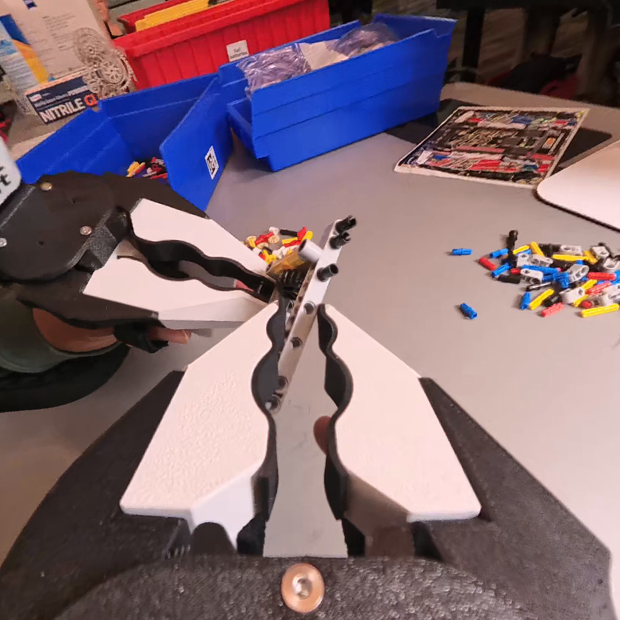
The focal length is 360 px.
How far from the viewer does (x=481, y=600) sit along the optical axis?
0.149 feet

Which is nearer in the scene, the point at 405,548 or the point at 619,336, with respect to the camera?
the point at 405,548

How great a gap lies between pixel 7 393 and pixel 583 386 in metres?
0.419

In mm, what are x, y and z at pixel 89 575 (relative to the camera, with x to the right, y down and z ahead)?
(-34, 41, 50)

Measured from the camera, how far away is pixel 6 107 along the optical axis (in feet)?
11.349

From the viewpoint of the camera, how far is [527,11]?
1.782m

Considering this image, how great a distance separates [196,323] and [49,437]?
0.188m

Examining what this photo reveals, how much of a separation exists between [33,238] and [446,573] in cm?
22.4

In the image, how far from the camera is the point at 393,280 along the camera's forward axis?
0.316 meters

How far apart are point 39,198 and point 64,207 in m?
0.016

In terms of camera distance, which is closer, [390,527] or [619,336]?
[390,527]

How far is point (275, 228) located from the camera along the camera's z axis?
402 mm

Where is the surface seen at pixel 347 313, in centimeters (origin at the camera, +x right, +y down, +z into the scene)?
(3.1, 0.4, 29.8)

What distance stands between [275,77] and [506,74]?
1693 mm

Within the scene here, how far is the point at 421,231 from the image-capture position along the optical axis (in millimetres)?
358

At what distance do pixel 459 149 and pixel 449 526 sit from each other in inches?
19.42

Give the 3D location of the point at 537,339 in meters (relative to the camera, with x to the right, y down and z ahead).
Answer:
(0.156, 0.021, 0.246)

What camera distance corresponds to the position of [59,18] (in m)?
0.913

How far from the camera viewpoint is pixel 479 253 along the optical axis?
31.9cm

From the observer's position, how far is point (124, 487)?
6.4 cm
